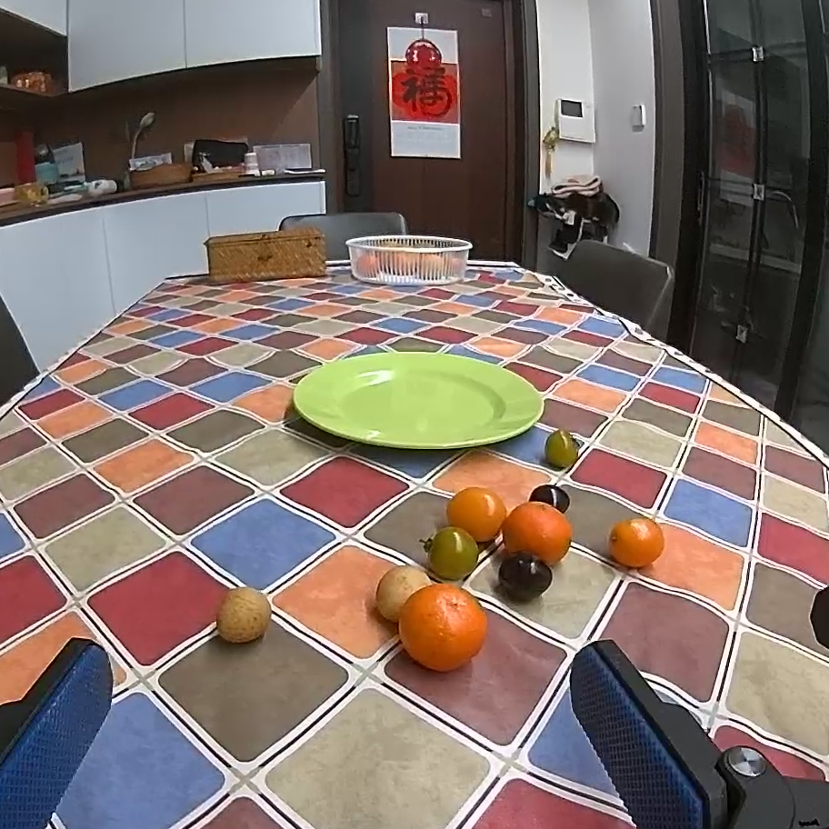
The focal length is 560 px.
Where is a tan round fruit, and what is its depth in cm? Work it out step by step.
Pixel: (400, 583)
Endpoints: (377, 611), (418, 567)
Size in the image = √((418 - 377)² + (611 - 567)²) = 60 px
True size ≈ 2.9 cm
Distance from the camera = focal length × true size / size in the image = 560 × 2.9 / 60 = 27.1 cm
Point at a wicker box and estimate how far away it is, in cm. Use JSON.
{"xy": [289, 251], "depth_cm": 109.8}
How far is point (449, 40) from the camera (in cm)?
195.7
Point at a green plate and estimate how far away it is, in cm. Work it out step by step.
Pixel: (390, 398)
Endpoints: (294, 396), (542, 404)
Size in the image = √((542 - 294)² + (404 - 396)²) = 248 px
True size ≈ 21.6 cm
Distance from the camera = focal length × true size / size in the image = 560 × 21.6 / 248 = 48.8 cm
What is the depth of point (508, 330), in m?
0.734
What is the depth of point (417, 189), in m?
2.348
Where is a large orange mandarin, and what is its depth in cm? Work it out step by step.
Pixel: (440, 624)
Endpoints: (406, 651), (476, 601)
Size in the image = √((476 - 406)² + (651 - 601)²) = 86 px
True size ≈ 3.8 cm
Distance from the camera = focal length × true size / size in the image = 560 × 3.8 / 86 = 24.7 cm
